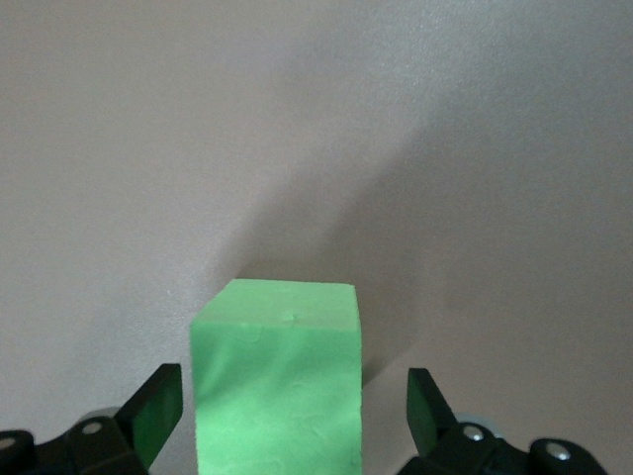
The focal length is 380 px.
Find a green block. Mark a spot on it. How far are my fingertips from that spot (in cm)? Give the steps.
Where the fingertips would meet: pixel (295, 386), depth ≈ 16.4 cm
Green block: pixel (275, 343), depth ≈ 13.1 cm
Forward = object depth − fingertip depth = 13.1 − 16.4 = -3.3 cm
Right of the fingertips ≈ -0.5 cm
Down from the fingertips ≈ -2.7 cm
Total distance = √(forward² + right² + down²) = √((-3.3)² + (-0.5)² + (-2.7)²) = 4.3 cm
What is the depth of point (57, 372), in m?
0.20
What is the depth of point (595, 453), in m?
0.20
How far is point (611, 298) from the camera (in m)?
0.18
